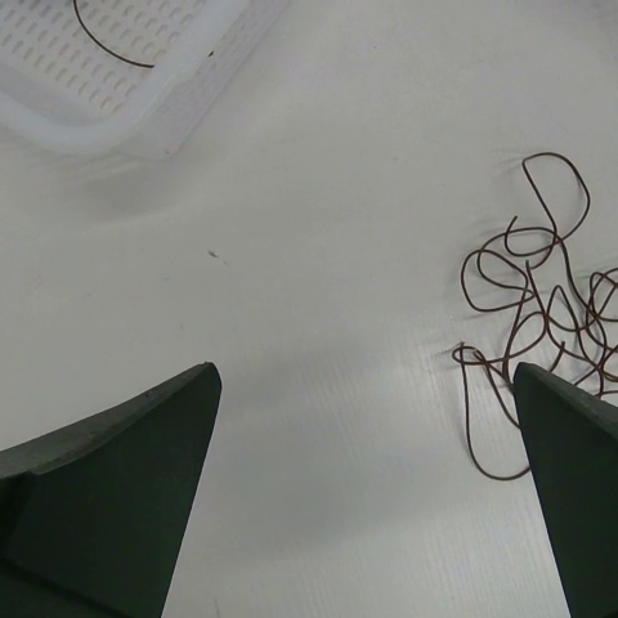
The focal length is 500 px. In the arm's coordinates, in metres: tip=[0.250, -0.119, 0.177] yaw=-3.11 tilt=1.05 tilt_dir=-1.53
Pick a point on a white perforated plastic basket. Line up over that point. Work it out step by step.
White perforated plastic basket: pixel (30, 70)
Spot straight below the gripper: (355, 392)
Gap right in the image ≈ -0.223 m
Gap up in the image ≈ 0.221 m
Image right, in the arm's axes = (cos(yaw), sin(yaw)) = (cos(-3.11), sin(-3.11)) = (-1.000, -0.032)
Image up, in the arm's axes = (-sin(yaw), cos(yaw)) = (0.032, -1.000)
Move = gap right * image right + gap up * image up = -0.223 * (-1.000, -0.032) + 0.221 * (0.032, -1.000) = (0.230, -0.214) m
New position = tip + move = (0.250, -0.119) + (0.230, -0.214) = (0.480, -0.333) m
Length of the move = sqrt(0.230^2 + (-0.214)^2) = 0.314 m
Already lined up (within 0.02 m)? 0.314 >= 0.02, so no
